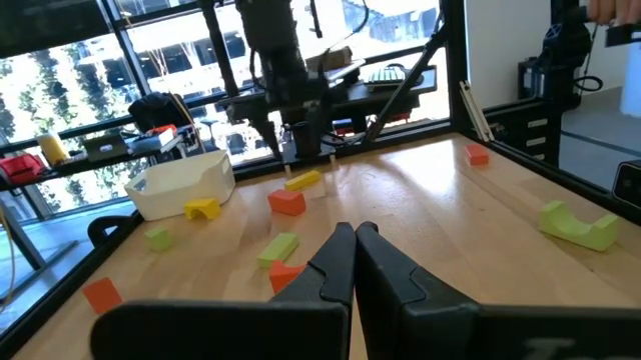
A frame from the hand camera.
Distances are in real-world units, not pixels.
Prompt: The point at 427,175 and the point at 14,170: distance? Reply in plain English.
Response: In the real scene, the point at 427,175 and the point at 14,170 are separated by 255.4 cm, point to point.

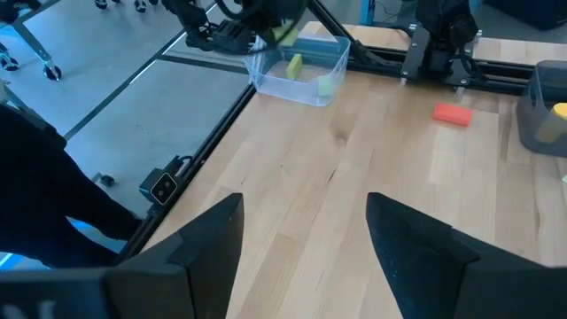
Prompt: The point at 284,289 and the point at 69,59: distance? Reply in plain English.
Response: In the real scene, the point at 284,289 and the point at 69,59 are separated by 316.8 cm, point to point.

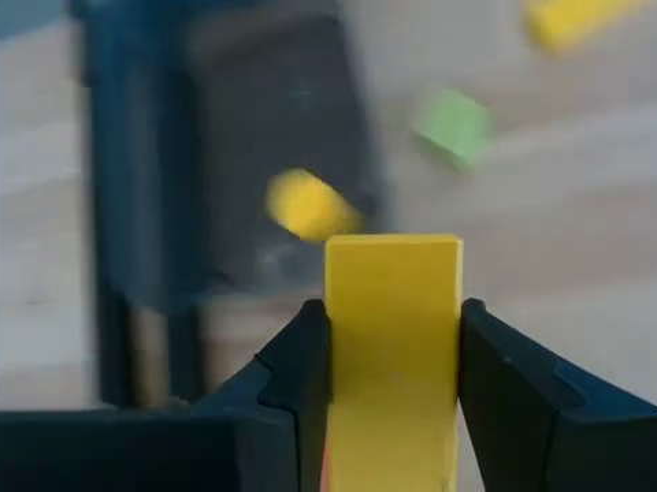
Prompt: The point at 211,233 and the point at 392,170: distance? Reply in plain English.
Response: In the real scene, the point at 211,233 and the point at 392,170 are separated by 12.8 cm, point to point.

